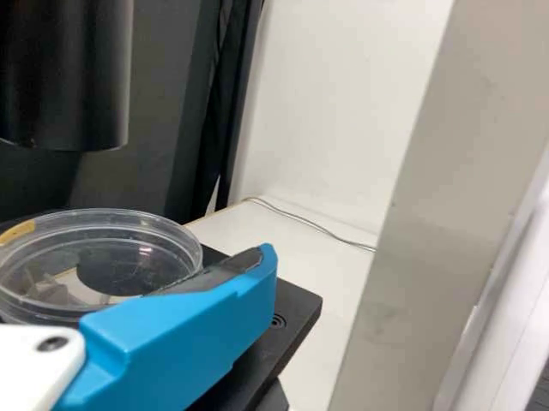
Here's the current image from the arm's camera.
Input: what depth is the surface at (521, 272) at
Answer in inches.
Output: 5.5 in from the camera.
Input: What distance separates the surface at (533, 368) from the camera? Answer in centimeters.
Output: 13.7 cm.
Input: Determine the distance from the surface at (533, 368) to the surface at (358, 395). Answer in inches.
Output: I get 2.5 in.
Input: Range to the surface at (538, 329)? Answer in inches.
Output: Estimated at 5.3 in.
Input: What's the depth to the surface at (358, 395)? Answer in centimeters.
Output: I'd say 12.9 cm.
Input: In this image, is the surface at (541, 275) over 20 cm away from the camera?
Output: No
